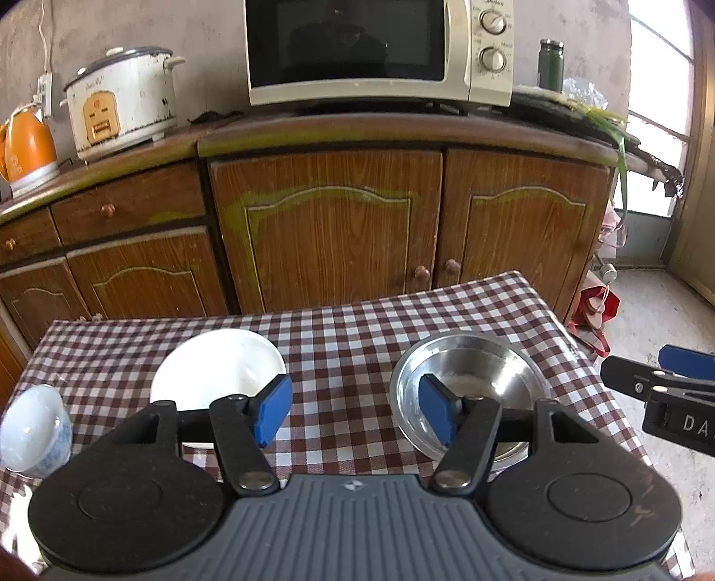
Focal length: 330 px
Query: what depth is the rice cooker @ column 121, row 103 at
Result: 17.7in
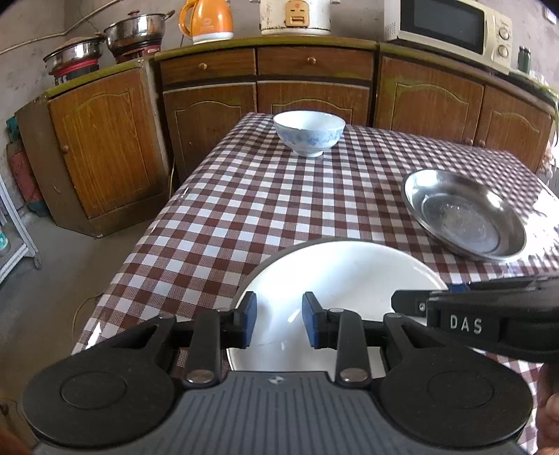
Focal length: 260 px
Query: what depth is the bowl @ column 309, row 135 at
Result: 15.3in
